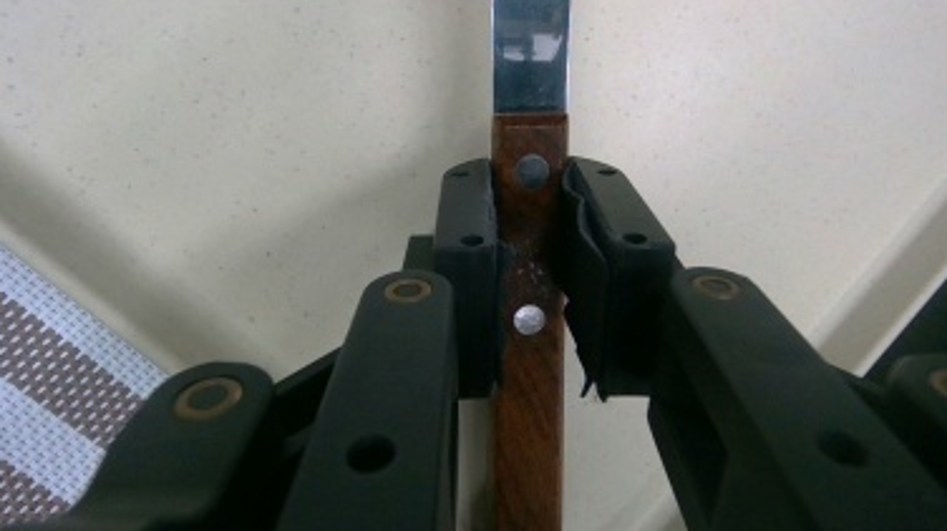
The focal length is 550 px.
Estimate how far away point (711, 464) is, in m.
0.067
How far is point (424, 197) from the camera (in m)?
0.115
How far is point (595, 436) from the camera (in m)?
0.133
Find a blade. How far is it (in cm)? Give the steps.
Pixel: (540, 86)
Opposite edges: (494, 20), (567, 20)
Size in pixels = 567 - 494 = 73 px
Physical size: about 1.2 cm
Distance = focal length * physical size / size in pixels = 550 * 1.2 / 73 = 9.0 cm
